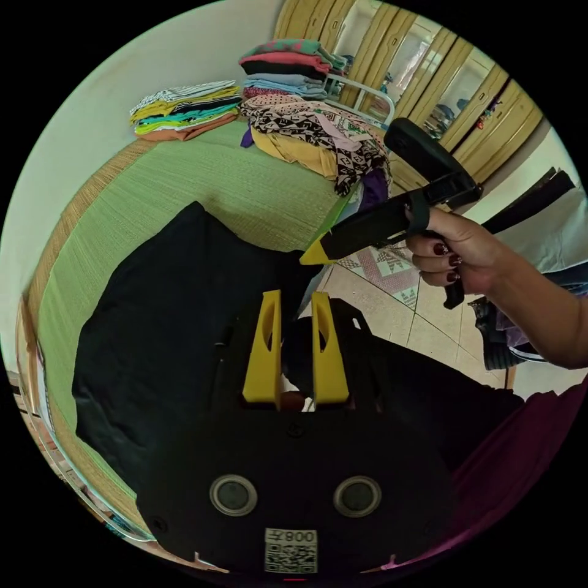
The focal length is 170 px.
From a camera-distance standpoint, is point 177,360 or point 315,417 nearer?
point 315,417

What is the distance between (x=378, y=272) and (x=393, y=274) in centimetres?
14.7

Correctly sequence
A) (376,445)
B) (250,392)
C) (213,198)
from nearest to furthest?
1. (376,445)
2. (250,392)
3. (213,198)

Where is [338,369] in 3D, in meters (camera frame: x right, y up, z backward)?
(0.019, -0.031, -0.072)

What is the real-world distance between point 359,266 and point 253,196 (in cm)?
96.2

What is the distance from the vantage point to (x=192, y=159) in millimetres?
387

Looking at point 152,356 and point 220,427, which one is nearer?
point 220,427

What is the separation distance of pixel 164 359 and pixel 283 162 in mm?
596

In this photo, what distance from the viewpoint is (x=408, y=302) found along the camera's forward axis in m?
1.20

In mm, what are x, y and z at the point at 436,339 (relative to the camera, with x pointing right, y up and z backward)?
(1206, -340, -1170)

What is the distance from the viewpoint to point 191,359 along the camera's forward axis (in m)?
0.26

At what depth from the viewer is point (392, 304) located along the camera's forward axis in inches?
45.89

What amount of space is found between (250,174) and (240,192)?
0.257ft

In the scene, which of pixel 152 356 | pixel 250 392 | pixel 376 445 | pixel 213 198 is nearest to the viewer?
pixel 376 445

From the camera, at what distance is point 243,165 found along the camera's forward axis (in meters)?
0.41

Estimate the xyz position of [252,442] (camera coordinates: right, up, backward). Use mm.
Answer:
(-14, -45, -42)

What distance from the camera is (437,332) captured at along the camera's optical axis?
46.62 inches

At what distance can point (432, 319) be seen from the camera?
1.20m

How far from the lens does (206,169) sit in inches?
15.11

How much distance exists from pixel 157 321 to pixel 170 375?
0.342ft

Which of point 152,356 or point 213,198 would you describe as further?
point 213,198

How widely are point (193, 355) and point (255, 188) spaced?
415mm

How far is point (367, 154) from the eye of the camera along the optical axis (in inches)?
16.20
